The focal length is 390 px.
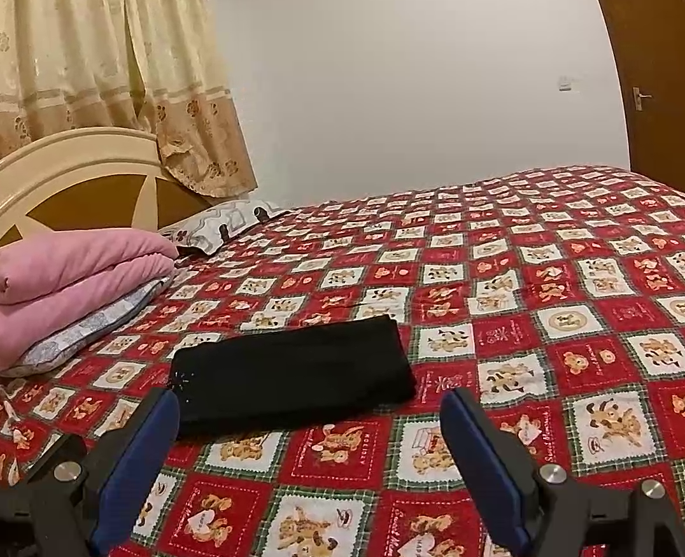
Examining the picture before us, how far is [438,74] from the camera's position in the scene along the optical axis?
2.171m

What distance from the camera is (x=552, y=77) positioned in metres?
2.000

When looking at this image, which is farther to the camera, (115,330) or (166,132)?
(166,132)

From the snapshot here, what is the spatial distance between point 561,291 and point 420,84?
6.895ft

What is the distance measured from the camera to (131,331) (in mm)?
720

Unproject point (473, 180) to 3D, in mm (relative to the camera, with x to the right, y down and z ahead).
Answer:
(841, -618, 2338)

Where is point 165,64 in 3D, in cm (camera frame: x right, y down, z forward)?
(-81.8, -102.9, 152.1)

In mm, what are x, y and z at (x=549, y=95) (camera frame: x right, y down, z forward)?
(1345, -1154, 2047)

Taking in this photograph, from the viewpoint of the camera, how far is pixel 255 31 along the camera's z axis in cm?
227.9

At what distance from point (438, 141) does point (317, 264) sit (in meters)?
1.789

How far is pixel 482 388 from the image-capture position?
38.3cm

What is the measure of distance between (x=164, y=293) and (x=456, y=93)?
2.098 metres

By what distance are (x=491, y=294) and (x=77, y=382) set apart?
2.289ft

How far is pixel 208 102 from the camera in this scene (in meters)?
1.760

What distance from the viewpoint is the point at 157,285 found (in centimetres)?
90.2

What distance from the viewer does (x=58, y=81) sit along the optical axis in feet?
3.242

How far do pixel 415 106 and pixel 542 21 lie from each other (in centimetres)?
109.9

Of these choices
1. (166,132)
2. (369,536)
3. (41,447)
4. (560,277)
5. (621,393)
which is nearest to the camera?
(369,536)

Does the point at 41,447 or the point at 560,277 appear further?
the point at 560,277

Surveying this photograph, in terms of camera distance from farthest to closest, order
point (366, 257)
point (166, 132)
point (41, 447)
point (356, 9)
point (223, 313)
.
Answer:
point (356, 9)
point (166, 132)
point (366, 257)
point (223, 313)
point (41, 447)

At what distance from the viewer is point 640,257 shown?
0.554 metres

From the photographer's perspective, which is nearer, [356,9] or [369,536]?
[369,536]

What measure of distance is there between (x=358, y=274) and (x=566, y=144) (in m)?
2.151
